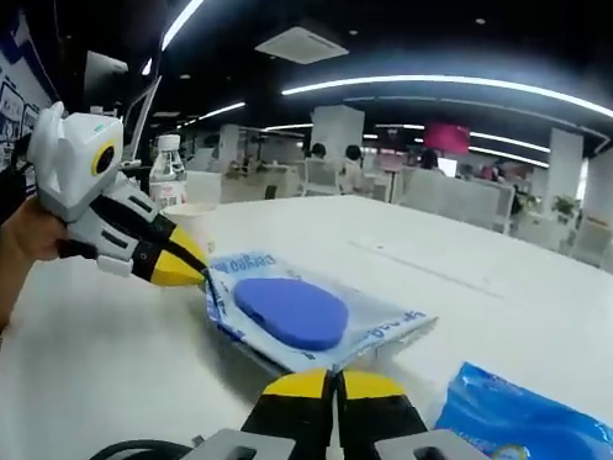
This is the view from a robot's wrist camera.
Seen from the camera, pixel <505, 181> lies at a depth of 2174 millimetres.
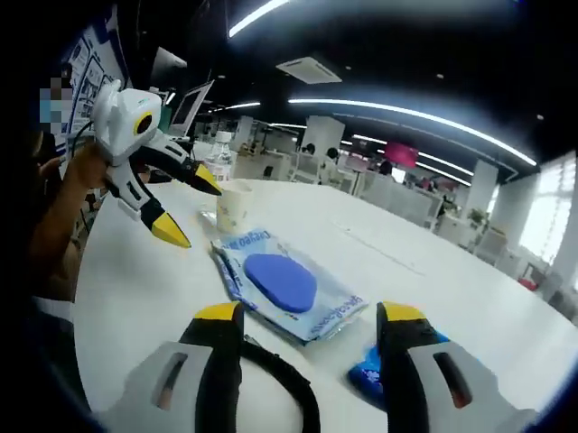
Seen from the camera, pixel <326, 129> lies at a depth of 4403 millimetres.
